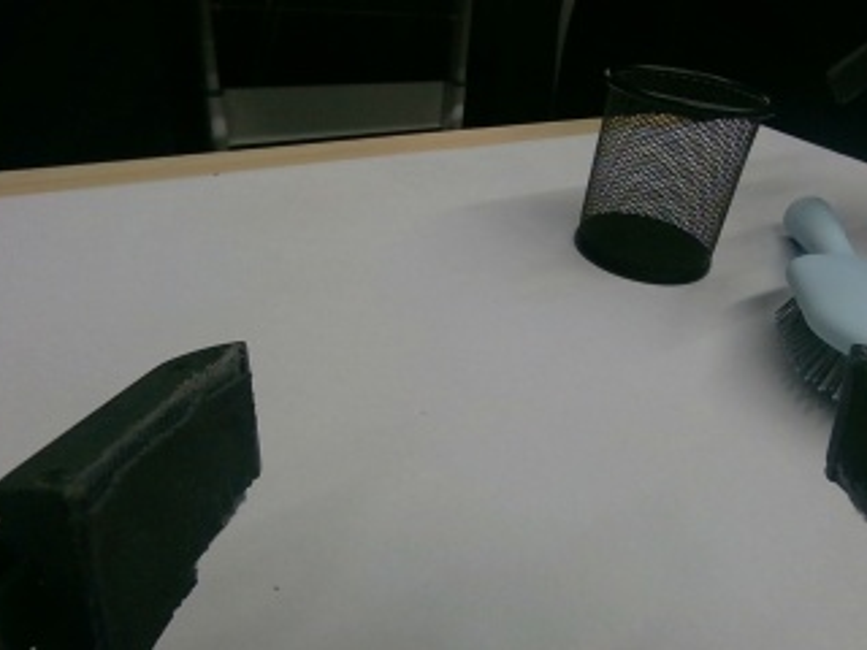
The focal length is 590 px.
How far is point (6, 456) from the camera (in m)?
0.182
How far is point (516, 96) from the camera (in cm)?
207.5
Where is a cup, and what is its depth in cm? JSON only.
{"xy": [684, 115], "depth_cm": 28.0}
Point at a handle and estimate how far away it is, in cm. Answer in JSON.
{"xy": [814, 228], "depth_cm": 35.9}
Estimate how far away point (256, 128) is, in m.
1.576
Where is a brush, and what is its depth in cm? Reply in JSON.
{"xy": [860, 304], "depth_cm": 24.3}
